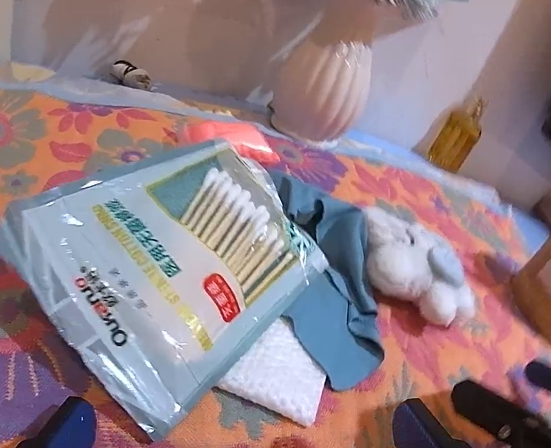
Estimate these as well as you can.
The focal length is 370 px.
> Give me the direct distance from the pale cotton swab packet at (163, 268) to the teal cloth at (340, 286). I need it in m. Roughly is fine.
0.10
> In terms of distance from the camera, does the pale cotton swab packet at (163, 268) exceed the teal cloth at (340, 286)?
No
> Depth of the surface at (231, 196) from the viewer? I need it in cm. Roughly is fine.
18
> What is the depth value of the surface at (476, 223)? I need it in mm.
391
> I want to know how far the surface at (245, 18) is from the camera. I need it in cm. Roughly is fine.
37
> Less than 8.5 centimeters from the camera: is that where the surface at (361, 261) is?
No
